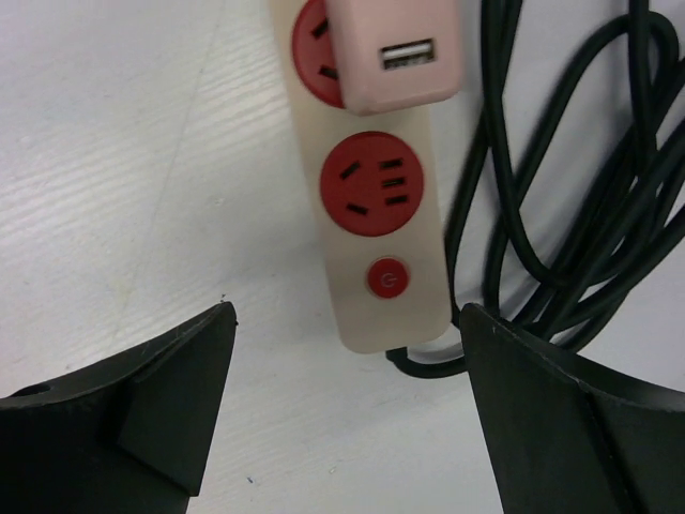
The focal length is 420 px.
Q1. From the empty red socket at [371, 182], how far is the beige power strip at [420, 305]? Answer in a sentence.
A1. The real-world distance between the empty red socket at [371, 182] and the beige power strip at [420, 305] is approximately 5.5cm.

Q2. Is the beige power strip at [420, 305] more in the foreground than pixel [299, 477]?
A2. yes

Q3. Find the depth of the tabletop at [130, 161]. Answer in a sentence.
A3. The photo places the tabletop at [130, 161] at a depth of 16.8cm.

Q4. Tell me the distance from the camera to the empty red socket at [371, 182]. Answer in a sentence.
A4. The depth of the empty red socket at [371, 182] is 15.1cm.

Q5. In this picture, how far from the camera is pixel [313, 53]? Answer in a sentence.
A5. The distance between the lens and pixel [313, 53] is 13.3cm.

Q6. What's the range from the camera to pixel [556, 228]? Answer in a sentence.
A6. Pixel [556, 228] sits 19.5cm from the camera.

